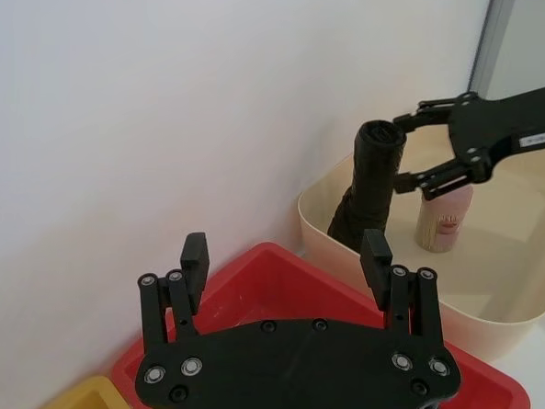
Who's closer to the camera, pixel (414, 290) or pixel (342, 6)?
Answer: pixel (414, 290)
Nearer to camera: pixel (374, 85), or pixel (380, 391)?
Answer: pixel (380, 391)
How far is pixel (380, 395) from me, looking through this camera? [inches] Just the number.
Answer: 3.4
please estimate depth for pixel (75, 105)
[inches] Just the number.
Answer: 7.7
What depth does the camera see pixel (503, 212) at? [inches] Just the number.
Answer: 19.2
